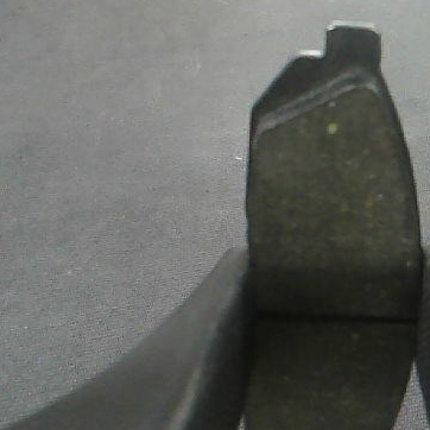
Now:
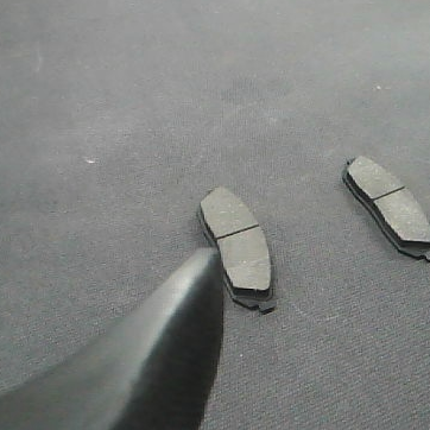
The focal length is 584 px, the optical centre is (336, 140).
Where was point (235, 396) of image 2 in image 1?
hidden
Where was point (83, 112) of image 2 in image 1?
[234, 114]
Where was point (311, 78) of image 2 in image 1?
out of view
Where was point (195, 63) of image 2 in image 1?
hidden
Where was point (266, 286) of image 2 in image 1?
hidden
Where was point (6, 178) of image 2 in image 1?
[165, 166]
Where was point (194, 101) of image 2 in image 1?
hidden
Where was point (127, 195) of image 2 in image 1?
hidden
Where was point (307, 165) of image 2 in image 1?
out of view
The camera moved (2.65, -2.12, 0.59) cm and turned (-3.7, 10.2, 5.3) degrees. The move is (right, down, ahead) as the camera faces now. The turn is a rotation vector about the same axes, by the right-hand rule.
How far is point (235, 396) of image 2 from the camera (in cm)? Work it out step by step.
Same point in image 1: hidden, so can't triangulate
Depth by eye ≈ 33.5 cm
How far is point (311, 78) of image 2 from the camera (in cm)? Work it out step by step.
Same point in image 1: out of view, so can't triangulate
Depth by eye ≈ 59.5 cm
